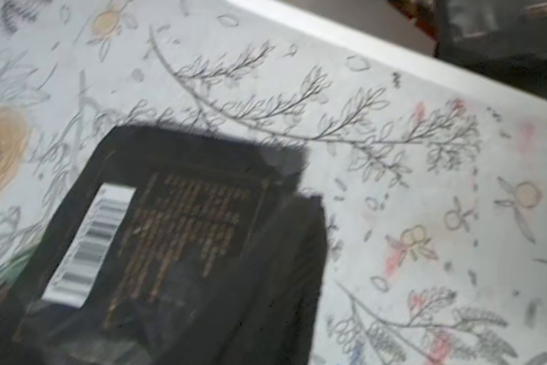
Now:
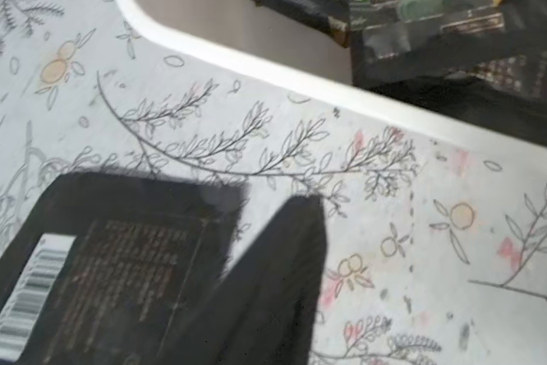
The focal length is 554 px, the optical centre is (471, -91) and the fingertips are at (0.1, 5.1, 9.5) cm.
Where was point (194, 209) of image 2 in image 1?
[254, 170]
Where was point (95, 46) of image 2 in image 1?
[147, 0]
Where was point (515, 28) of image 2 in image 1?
out of view
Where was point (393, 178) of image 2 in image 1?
[456, 152]
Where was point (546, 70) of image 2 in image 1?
out of view
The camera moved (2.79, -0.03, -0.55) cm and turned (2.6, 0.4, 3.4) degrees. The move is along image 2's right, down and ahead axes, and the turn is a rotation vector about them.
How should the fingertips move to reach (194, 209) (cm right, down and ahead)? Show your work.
Same point in image 1: (254, 170)
Lens distortion: small
Corrected for the turn = (254, 170) rotated by (-2.6, -0.4, -3.4) degrees = (261, 215)
Shift in x = 261 - 194 = 67 px
Pixels from centre = 261 - 471 = -210 px
Depth = (focal length * move right - pixels from centre * move ahead) / shift = (554 * 2.79 - (-210) * (-0.55)) / 67 = (1545.66 - 115.5) / 67 = 1430.16 / 67 = 21.3 cm
Right of the camera ≈ -10.7 cm
Down from the camera ≈ 10.8 cm
Offset = (right, down, depth) - fingertips = (-10.7, 10.8, 21.3) - (0.1, 5.1, 9.5) = (-10.8, 5.7, 11.8) cm
Between the fingers? no
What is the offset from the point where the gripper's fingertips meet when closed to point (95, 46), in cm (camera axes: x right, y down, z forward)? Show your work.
Same point in image 1: (147, 0)
Lens distortion: small
Corrected for the turn = (147, 0) rotated by (-2.6, -0.4, -3.4) degrees = (146, 46)
Shift in x = 146 - 95 = 51 px
Pixels from centre = 146 - 471 = -325 px
Depth = (focal length * move right - pixels from centre * move ahead) / shift = (554 * 2.79 - (-325) * (-0.55)) / 51 = (1545.66 - 178.75) / 51 = 1366.91 / 51 = 26.8 cm
Right of the camera ≈ -18.2 cm
Down from the camera ≈ 6.2 cm
Offset = (right, down, depth) - fingertips = (-18.2, 6.2, 26.8) - (0.1, 5.1, 9.5) = (-18.3, 1.1, 17.3) cm
Between the fingers? no
